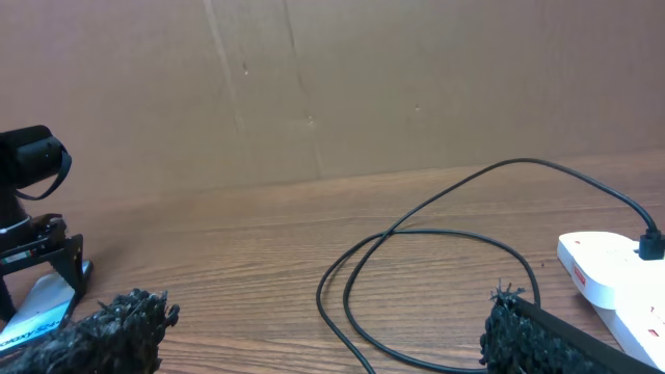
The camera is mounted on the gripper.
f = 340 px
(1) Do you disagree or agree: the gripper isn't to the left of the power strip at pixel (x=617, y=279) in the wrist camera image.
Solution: disagree
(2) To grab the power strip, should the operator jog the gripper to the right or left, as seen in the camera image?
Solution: right
